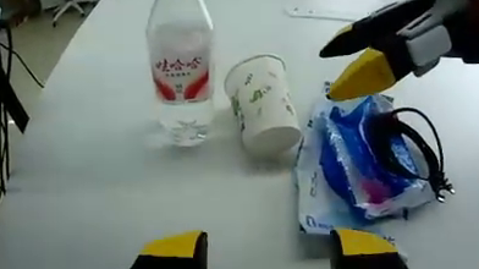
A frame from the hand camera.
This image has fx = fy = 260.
To put the paper cup where the bottle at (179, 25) is, should it go right or left in the photo? -> left
if the fingers only open to 9 centimeters, is the paper cup narrow enough for them? (yes/no) -> Yes.
Okay, so there's the bottle. Is the paper cup farther from the camera than that, or closer? -> farther
